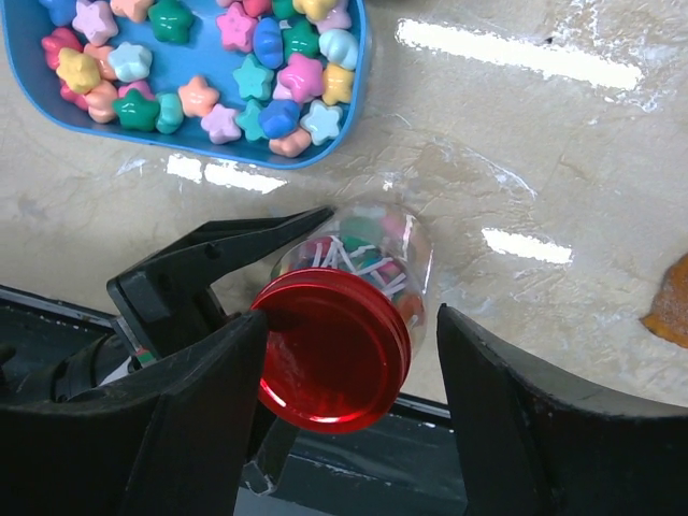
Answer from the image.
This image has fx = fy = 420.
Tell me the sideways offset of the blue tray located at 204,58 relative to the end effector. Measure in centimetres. For the blue tray located at 204,58: 8.4 centimetres to the left.
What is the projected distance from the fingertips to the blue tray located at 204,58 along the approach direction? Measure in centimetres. That'd be 16.3 centimetres.
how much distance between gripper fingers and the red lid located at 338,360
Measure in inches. 0.7 inches away.
